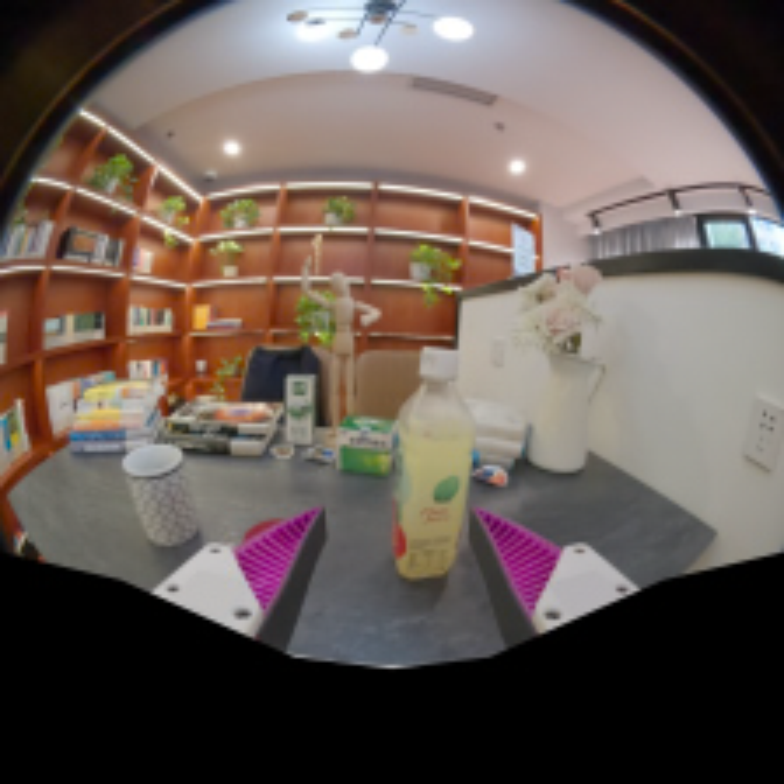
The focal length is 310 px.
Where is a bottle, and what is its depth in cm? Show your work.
Position in the image: (432, 470)
Edge pixels: (395, 462), (469, 465)
Span in the image = sqrt((469 - 395)^2 + (465 - 462)^2) = 74 px
Actual span ≈ 6.0 cm
Depth = focal length * actual span / span in the image = 310 * 6.0 / 74 = 25.1 cm
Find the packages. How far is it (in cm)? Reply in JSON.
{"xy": [218, 425], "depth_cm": 52.1}
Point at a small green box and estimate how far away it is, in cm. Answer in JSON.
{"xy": [365, 446], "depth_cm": 48.4}
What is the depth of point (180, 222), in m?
1.662
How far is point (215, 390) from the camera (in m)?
2.308
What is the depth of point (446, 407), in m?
0.234
